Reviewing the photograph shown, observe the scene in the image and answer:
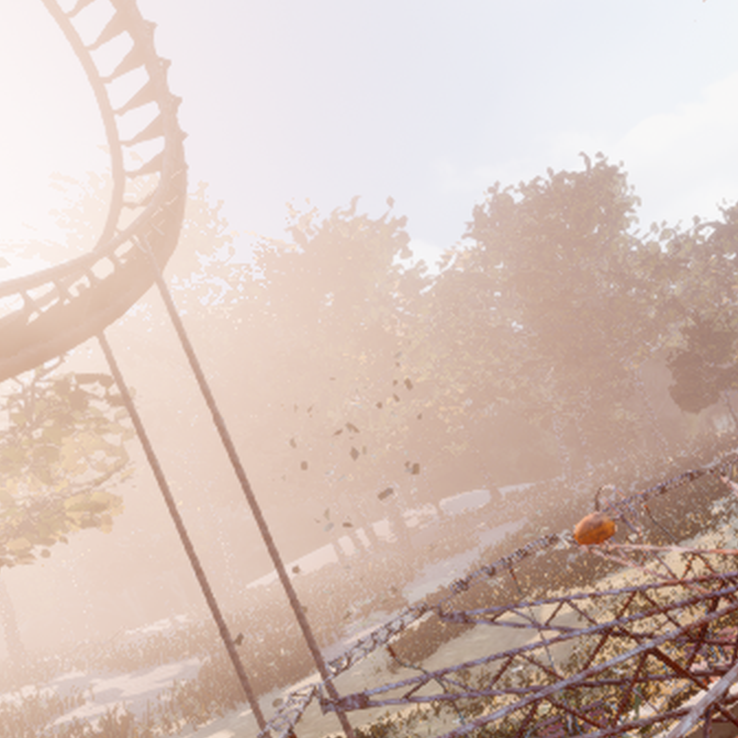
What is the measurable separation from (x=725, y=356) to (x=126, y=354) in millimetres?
44244

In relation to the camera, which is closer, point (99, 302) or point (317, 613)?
point (99, 302)

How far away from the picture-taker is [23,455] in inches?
841

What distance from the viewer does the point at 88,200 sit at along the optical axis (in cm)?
6864

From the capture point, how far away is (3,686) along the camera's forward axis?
45167 millimetres

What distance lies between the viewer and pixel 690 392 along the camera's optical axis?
4395 centimetres

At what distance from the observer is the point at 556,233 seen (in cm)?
6093

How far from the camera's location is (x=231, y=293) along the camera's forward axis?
77.8 m

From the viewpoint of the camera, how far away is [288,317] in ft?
226

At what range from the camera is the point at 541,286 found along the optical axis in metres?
63.9

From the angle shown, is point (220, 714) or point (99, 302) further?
point (220, 714)

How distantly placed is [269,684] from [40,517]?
37.4 feet

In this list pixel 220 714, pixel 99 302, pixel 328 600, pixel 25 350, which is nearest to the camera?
pixel 25 350

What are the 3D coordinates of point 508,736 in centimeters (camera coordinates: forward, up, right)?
(1218, -690, 259)

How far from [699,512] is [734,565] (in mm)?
7798

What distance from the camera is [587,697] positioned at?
13.3 metres

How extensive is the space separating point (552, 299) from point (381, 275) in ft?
65.7

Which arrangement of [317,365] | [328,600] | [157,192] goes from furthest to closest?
[317,365] > [328,600] > [157,192]

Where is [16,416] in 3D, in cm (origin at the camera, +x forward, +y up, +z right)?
(2060, -144, -908)

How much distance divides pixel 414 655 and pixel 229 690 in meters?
11.6

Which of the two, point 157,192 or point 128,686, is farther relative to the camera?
point 128,686

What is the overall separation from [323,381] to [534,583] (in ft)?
133

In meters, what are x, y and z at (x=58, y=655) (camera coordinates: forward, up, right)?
(50.13, -19.77, -20.70)
